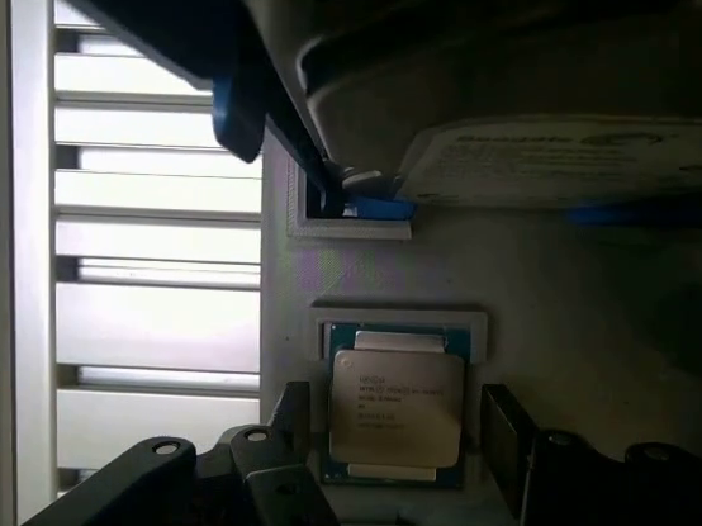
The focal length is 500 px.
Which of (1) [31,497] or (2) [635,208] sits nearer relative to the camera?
(2) [635,208]

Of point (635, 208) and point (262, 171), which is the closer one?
point (635, 208)

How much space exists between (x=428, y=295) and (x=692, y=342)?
9.1 cm

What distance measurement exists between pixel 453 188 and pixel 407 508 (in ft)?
0.40

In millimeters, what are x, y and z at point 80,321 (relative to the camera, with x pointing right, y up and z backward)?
(-98, -21, -181)

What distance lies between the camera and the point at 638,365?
0.17 meters

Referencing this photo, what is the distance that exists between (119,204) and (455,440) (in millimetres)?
140

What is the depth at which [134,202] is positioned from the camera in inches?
6.97

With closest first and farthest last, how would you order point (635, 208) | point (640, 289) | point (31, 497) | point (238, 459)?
point (238, 459), point (635, 208), point (640, 289), point (31, 497)

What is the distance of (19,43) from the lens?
173 mm

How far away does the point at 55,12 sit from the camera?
0.17 m

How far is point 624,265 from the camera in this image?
0.543 ft

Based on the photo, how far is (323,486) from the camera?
0.17 meters

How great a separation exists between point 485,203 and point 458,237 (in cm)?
2.1

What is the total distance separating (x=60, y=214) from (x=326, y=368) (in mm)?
110

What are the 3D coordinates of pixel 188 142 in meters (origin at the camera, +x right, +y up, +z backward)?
(-0.057, 0.042, -0.174)

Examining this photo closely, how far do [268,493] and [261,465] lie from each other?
1.1 cm

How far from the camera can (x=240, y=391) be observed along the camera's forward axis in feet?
0.59

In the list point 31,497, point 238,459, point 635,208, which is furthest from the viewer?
point 31,497

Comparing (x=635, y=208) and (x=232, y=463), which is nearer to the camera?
(x=232, y=463)

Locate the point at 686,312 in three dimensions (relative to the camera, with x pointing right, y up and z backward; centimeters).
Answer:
(11.3, -1.7, -16.6)

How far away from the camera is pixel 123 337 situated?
181 millimetres

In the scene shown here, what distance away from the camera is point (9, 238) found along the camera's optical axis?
0.18 meters
